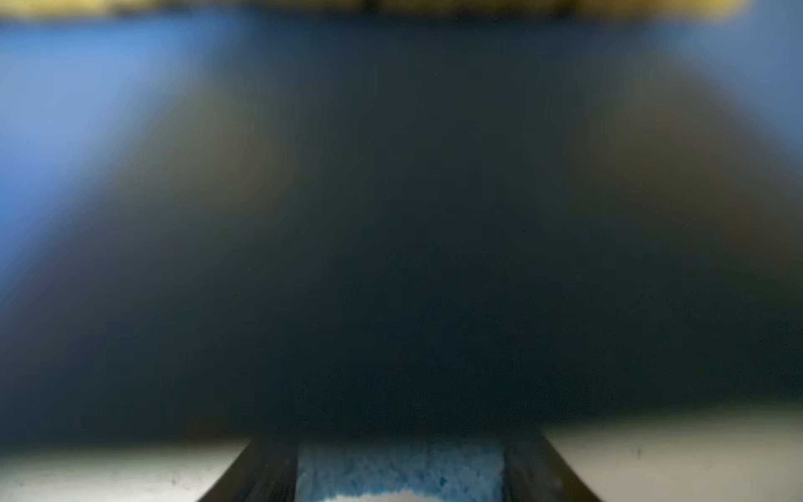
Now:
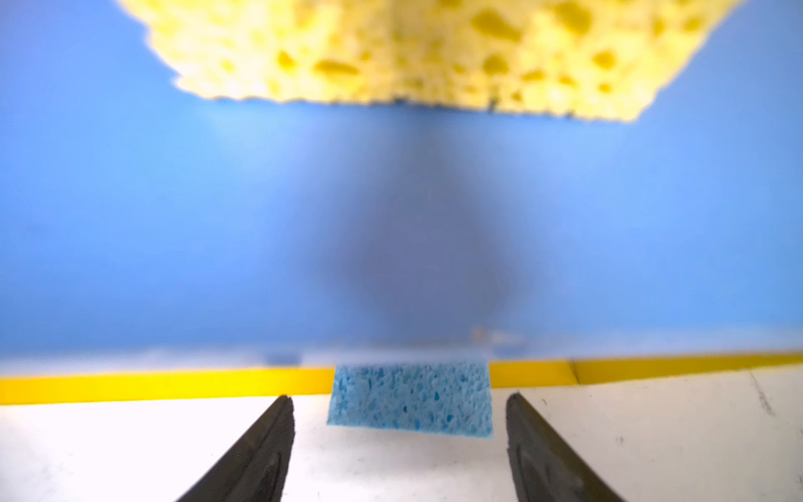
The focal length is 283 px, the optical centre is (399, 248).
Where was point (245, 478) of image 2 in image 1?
on the gripper
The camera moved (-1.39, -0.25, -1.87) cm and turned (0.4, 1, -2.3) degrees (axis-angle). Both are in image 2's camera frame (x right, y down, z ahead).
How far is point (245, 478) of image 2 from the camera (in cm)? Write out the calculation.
Match in image 1: it moves with the camera, so can't triangulate
Estimated depth ≈ 6.7 cm
